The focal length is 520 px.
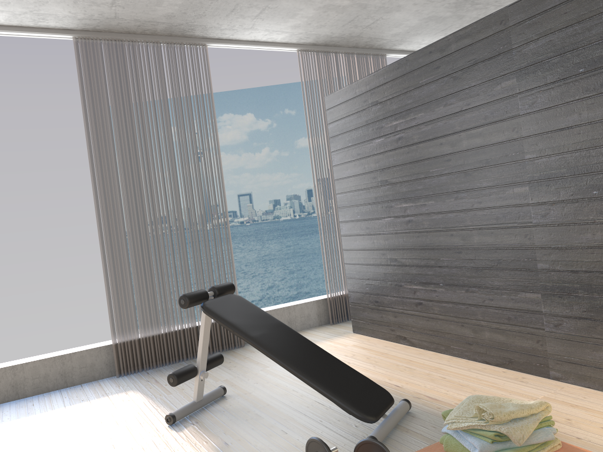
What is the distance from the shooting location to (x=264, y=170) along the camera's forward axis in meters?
33.9

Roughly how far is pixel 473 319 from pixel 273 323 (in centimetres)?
138

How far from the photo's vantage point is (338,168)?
15.1ft

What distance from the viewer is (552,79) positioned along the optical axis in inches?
109

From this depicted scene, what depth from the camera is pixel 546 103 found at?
9.23ft

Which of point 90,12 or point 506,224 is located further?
point 90,12

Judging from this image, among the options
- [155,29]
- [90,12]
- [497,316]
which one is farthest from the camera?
[155,29]

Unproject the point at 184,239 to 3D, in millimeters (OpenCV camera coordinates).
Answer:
(-1006, 114, 4492)

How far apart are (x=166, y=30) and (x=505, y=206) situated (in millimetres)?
3026

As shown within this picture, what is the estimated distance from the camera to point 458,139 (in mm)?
3381

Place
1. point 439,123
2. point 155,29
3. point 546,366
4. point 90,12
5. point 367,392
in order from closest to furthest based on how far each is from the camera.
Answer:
1. point 367,392
2. point 546,366
3. point 439,123
4. point 90,12
5. point 155,29

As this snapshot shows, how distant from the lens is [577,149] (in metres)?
2.69

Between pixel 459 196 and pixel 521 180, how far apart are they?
1.61ft

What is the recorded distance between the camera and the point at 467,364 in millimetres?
3447

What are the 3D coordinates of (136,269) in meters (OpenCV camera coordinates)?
(-1.35, 0.35, 4.28)

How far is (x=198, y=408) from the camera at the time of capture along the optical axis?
3167mm

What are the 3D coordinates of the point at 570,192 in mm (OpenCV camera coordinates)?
(1417, -175, 2754)

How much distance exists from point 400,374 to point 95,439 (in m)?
1.88

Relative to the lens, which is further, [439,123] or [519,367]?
[439,123]

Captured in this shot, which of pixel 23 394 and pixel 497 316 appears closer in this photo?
pixel 497 316

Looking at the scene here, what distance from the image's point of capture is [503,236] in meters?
3.16

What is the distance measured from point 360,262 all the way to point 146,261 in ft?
5.90

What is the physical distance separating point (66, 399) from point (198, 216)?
5.70ft
